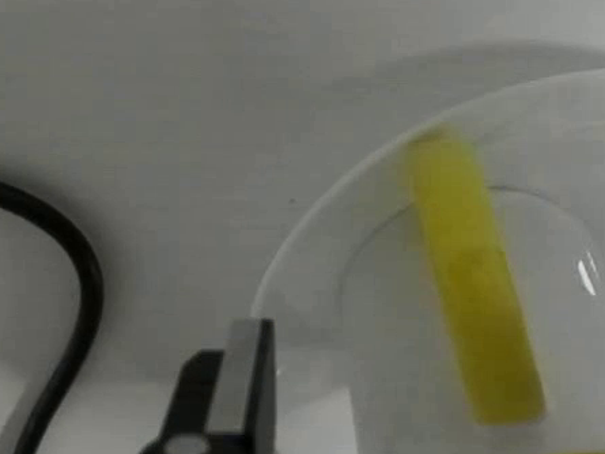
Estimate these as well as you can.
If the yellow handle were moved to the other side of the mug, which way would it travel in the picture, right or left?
right

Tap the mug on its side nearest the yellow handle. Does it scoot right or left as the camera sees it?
right

